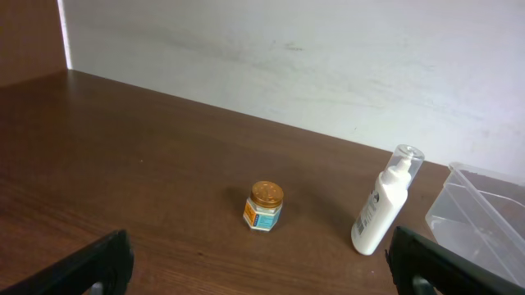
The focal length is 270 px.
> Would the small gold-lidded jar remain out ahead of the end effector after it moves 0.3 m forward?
No.
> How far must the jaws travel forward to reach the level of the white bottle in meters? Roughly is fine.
0.16 m.
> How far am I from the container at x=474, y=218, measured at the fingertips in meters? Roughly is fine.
0.33 m.
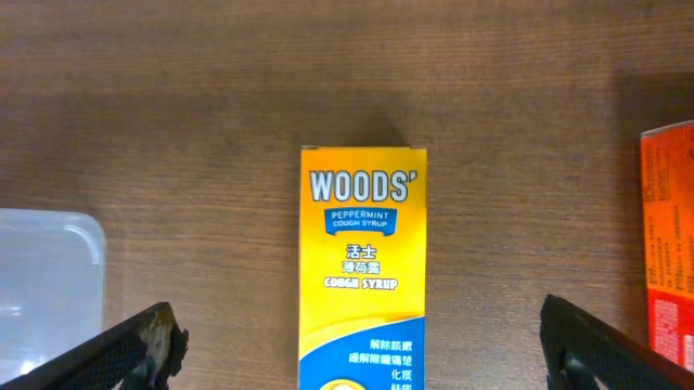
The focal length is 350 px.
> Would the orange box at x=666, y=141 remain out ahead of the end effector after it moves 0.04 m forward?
Yes.
